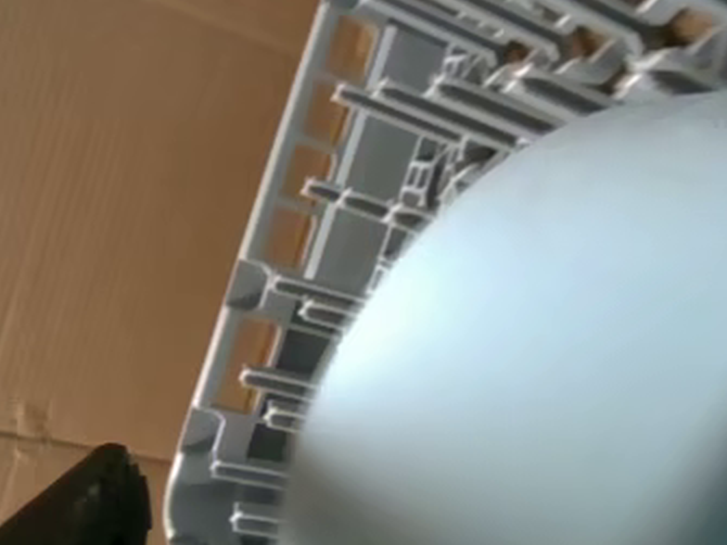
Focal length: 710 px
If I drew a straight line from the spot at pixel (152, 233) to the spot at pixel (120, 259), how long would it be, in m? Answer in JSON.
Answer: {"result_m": 0.035}
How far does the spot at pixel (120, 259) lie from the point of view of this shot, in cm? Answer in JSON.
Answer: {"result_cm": 57.4}
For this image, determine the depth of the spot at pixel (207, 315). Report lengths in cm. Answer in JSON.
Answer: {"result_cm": 61.2}
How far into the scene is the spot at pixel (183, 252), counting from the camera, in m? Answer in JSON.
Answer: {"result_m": 0.592}
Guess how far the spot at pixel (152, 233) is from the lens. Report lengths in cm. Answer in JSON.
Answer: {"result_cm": 57.9}
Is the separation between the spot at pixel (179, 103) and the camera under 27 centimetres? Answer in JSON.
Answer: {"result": false}
